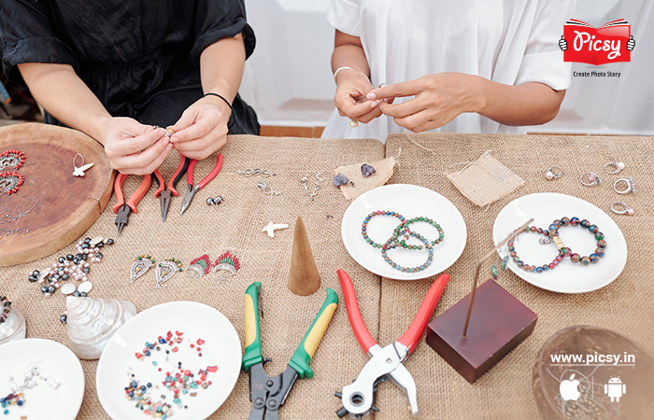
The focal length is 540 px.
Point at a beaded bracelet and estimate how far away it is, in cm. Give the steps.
Pixel: (533, 267)
Endpoints: (508, 248), (562, 259)
Span in pixels = √((562 - 508)² + (259 - 248)²) = 55 px
Physical span ≈ 6.8 cm
Depth = focal length · physical span / span in pixels = 540 · 6.8 / 55 = 66.8 cm
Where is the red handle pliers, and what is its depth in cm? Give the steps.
Pixel: (383, 356)
Endpoints: (359, 417), (441, 275)
Span in pixels = √((441 - 359)² + (417 - 275)²) = 164 px
Physical span ≈ 17.6 cm
Depth = focal length · physical span / span in pixels = 540 · 17.6 / 164 = 58.0 cm
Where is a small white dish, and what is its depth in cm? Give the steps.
Pixel: (569, 237)
Endpoints: (497, 215), (623, 268)
Span in pixels = √((623 - 497)² + (268 - 215)²) = 137 px
Physical span ≈ 17.4 cm
Depth = focal length · physical span / span in pixels = 540 · 17.4 / 137 = 68.6 cm
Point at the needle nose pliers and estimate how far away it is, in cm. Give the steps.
Pixel: (172, 185)
Endpoints: (162, 220), (182, 155)
Span in pixels = √((182 - 162)² + (220 - 155)²) = 68 px
Physical span ≈ 10.2 cm
Depth = focal length · physical span / span in pixels = 540 · 10.2 / 68 = 81.0 cm
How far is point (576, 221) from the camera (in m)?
0.700
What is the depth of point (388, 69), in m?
1.059
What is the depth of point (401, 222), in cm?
72.9
